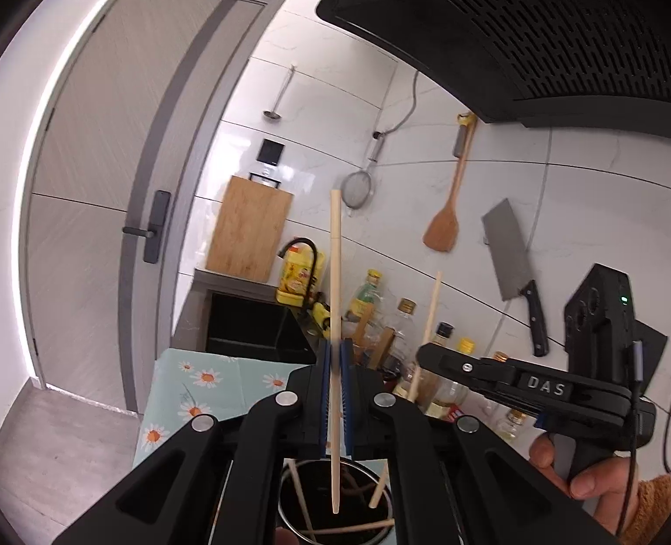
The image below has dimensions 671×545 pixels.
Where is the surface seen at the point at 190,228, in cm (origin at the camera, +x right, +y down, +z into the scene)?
(-54.4, -16.7, 90.4)

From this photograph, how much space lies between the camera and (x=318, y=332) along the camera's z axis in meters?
0.87

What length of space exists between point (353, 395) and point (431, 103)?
91.5 centimetres

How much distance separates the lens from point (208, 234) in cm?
93.5

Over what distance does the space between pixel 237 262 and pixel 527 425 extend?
1.00 metres

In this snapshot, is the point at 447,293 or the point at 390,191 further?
the point at 390,191

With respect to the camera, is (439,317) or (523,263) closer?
(523,263)

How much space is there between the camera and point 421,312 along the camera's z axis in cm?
60.7

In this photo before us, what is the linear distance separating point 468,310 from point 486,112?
0.44m

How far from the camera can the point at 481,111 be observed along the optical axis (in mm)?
450

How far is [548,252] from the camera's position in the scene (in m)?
0.35

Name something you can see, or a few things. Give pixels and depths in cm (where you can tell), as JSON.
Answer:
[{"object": "strainer", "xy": [357, 193], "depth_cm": 94.1}, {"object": "grey door", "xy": [96, 184]}, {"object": "cleaver", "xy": [510, 250], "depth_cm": 41.2}, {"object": "wooden spatula", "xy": [445, 224], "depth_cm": 58.2}, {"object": "wooden cutting board", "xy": [248, 228], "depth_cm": 96.0}]

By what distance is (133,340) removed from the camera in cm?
91.8

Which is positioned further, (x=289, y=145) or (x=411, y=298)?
(x=289, y=145)

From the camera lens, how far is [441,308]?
55.6 cm

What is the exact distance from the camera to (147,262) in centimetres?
86.8

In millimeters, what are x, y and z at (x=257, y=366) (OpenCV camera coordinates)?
(-181, 216, 575)

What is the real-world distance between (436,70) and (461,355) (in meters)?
0.50
